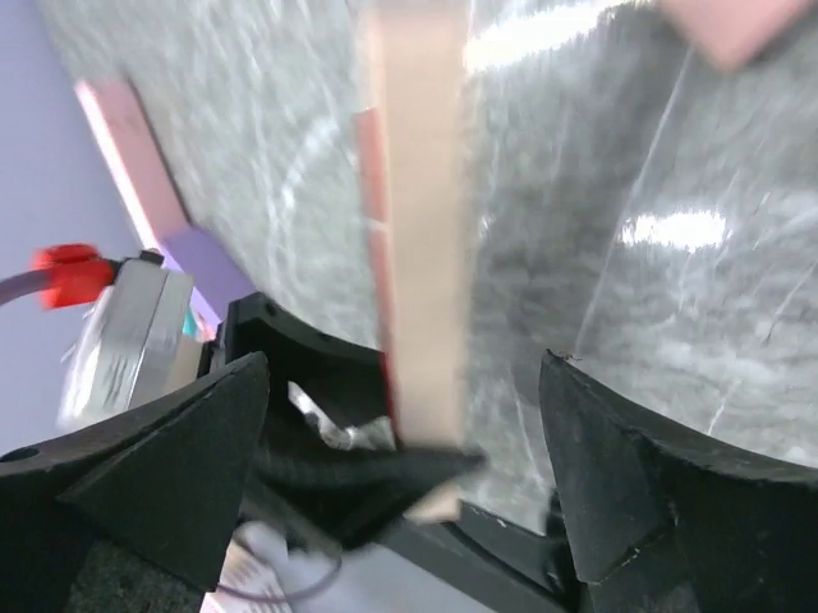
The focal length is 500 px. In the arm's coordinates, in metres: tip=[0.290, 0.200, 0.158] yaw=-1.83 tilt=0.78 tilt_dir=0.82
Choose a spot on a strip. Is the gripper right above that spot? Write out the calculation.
Strip: at (421, 216)
Going straight down, the gripper lands at: (608, 225)
Offset right in the picture ~ -0.022 m
Offset up in the picture ~ 0.031 m
Picture right, in the arm's axes = (cos(yaw), sin(yaw)) = (cos(-1.83), sin(-1.83)) = (-0.256, -0.967)
Picture up, in the arm's axes = (-sin(yaw), cos(yaw)) = (0.967, -0.256)
Move = offset right * picture right + offset up * picture up = -0.022 * (-0.256, -0.967) + 0.031 * (0.967, -0.256) = (0.036, 0.013) m
Target = tip + move = (0.290, 0.200) + (0.036, 0.013) = (0.326, 0.213) m
Distance to move = sqrt(0.036**2 + 0.013**2) = 0.038 m
Lined up (within 0.02 m)? 0.038 >= 0.02, so no
